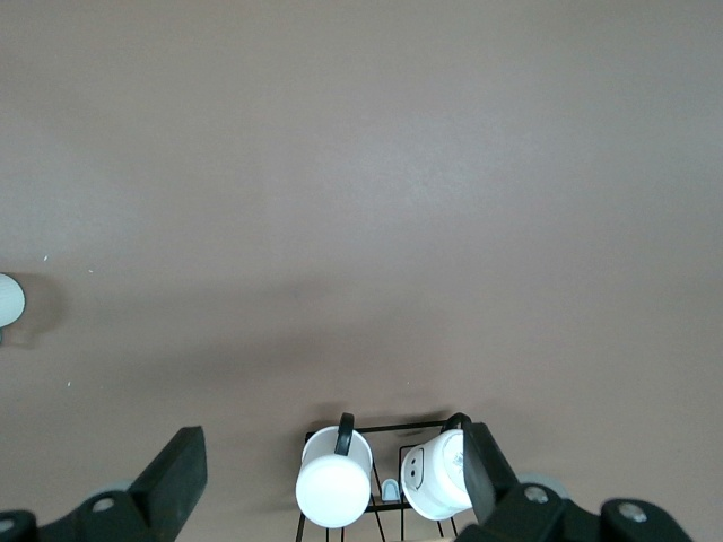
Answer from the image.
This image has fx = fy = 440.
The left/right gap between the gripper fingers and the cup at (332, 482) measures 2.2 cm left.
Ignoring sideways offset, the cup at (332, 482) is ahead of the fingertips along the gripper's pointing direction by 31.0 cm.
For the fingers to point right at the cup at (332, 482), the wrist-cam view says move down.
